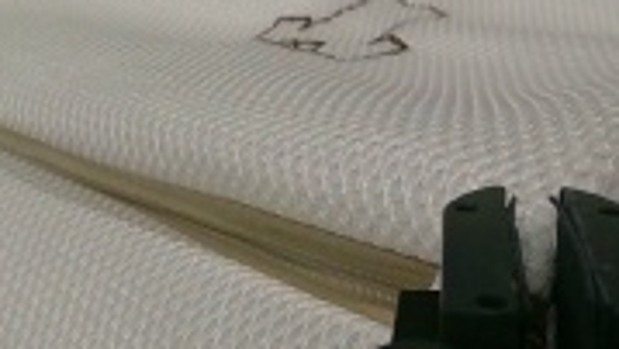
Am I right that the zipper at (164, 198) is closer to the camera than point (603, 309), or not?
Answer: Nope
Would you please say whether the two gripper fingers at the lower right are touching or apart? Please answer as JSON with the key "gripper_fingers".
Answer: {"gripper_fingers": "apart"}
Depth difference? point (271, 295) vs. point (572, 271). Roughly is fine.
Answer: 7 centimeters
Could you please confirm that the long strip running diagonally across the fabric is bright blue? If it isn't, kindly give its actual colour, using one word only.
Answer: Tan
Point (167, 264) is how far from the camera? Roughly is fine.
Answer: 18 centimeters
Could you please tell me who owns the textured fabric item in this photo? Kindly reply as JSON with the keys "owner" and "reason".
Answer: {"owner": null, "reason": "The photo does not show who owns the fabric item, so I can't tell."}
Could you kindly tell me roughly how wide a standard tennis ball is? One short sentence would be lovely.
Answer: A standard tennis ball is about 6.7 centimetres in diameter.
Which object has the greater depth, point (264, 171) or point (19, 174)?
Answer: Point (19, 174)
